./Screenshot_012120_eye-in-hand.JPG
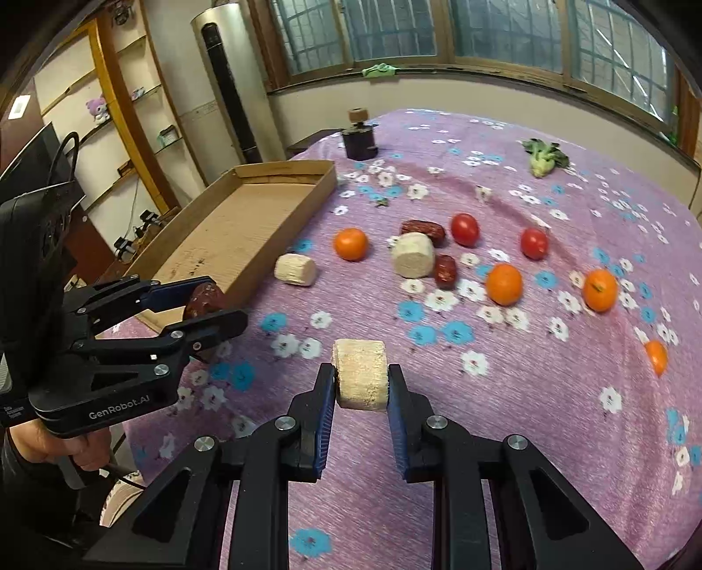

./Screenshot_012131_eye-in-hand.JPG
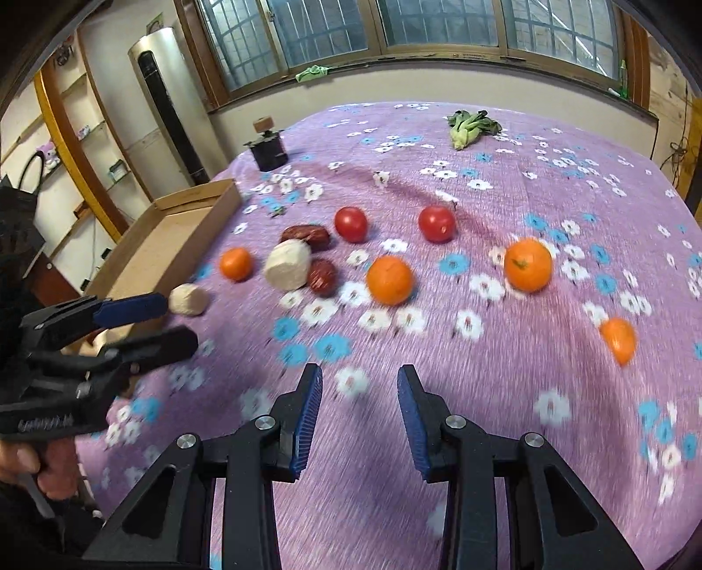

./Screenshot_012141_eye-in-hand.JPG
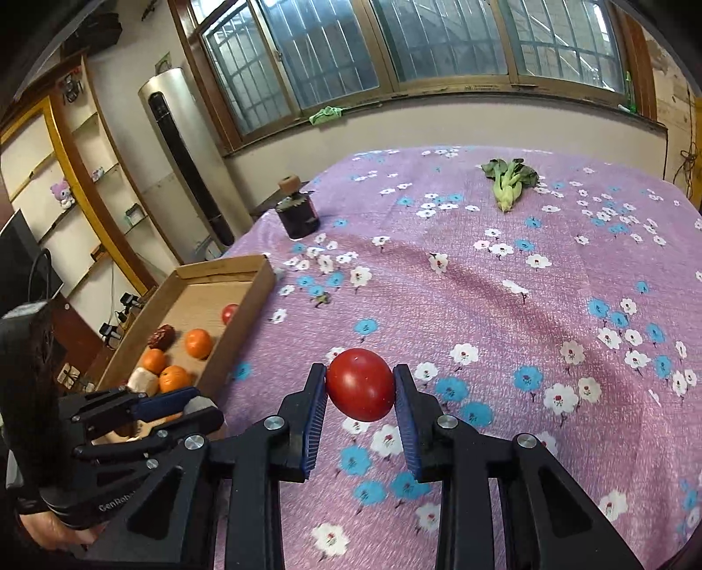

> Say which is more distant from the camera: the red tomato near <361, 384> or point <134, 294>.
point <134, 294>
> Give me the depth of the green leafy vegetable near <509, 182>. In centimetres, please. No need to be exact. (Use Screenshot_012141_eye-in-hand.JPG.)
approx. 31 cm
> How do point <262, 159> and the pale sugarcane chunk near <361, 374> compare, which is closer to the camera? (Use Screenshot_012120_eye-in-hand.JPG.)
the pale sugarcane chunk near <361, 374>
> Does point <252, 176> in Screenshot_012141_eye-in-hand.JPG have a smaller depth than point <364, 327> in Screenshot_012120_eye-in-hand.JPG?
no
